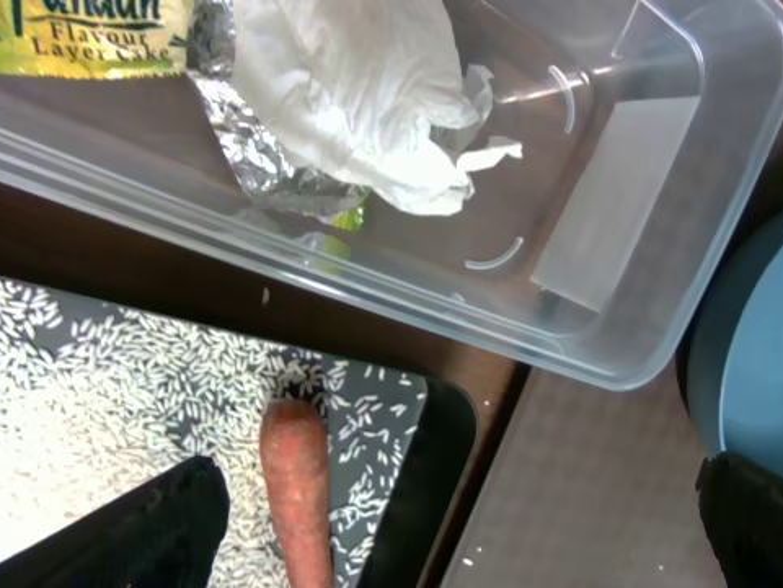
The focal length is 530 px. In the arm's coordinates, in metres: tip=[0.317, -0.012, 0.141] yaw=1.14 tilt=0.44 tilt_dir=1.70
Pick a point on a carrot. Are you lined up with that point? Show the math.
Carrot: at (294, 435)
Going straight down, the gripper lands at: (329, 297)
Gap right in the picture ≈ -0.019 m
Gap up in the picture ≈ -0.049 m
Picture right, in the arm's axes = (cos(yaw), sin(yaw)) = (cos(1.14), sin(1.14)) = (0.418, 0.909)
Picture up, in the arm's axes = (-sin(yaw), cos(yaw)) = (-0.909, 0.418)
Move = gap right × picture right + gap up × picture up = -0.019 × (0.418, 0.909) + (-0.049) × (-0.909, 0.418) = (0.037, -0.038) m
Goal = tip + move = (0.317, -0.012) + (0.037, -0.038) = (0.354, -0.050) m
Distance to move = √(0.037² + (-0.038)²) = 0.053 m
Lined up (within 0.02 m)? 0.053 ≥ 0.02, so no
